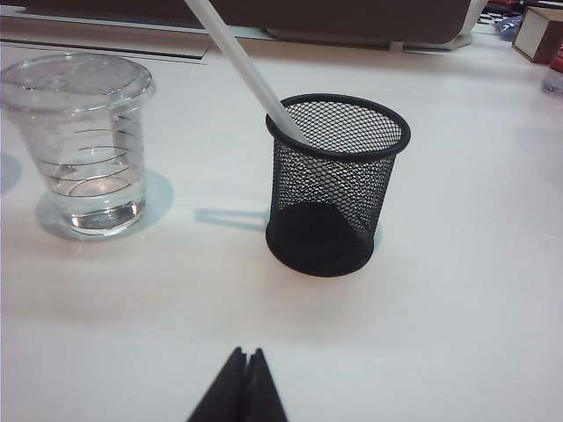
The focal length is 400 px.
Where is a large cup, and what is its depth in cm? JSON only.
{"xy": [73, 105], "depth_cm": 22.8}
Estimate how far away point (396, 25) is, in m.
0.69
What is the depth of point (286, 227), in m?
0.27
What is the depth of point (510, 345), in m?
0.25
